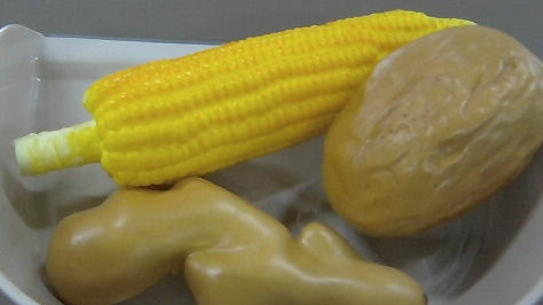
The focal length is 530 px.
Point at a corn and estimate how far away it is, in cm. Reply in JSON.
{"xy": [204, 111], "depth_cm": 20.4}
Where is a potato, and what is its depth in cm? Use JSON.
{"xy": [448, 119], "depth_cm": 18.0}
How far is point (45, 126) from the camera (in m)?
0.255
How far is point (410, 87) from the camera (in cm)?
19.0
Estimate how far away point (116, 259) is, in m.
0.186
